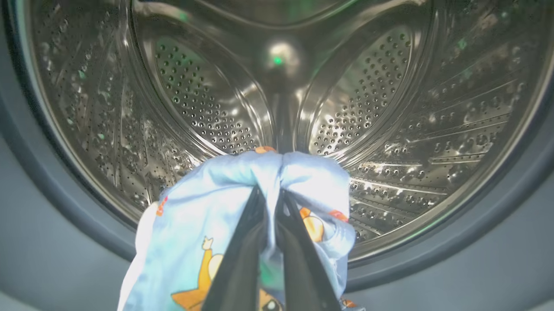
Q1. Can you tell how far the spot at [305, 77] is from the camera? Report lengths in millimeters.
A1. About 324 millimeters

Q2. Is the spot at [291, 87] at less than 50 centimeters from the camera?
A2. Yes

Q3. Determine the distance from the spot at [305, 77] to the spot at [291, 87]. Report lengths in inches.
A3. About 1.0 inches

